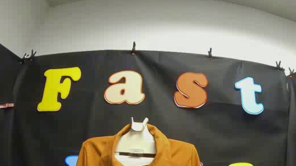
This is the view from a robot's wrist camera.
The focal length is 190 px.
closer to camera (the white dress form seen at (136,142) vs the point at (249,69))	The white dress form seen at (136,142).
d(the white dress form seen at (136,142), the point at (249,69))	99.1 cm.
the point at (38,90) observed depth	112.2 cm.
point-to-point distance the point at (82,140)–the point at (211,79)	84.8 cm.
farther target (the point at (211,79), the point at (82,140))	The point at (211,79).
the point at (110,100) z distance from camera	104.8 cm.
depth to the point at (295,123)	90.0 cm.
